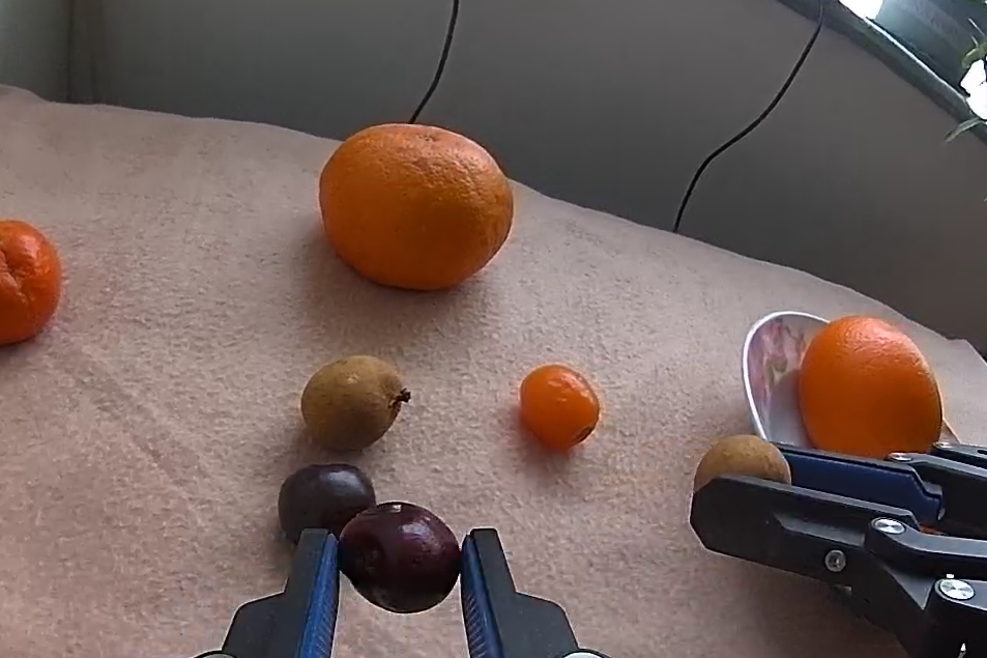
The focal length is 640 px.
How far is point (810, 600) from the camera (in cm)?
18.4
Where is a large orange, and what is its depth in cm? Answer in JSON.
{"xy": [414, 202], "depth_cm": 20.9}
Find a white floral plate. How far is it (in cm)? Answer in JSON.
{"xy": [772, 352], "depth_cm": 24.1}
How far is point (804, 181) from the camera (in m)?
0.46
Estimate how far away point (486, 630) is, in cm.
8.9
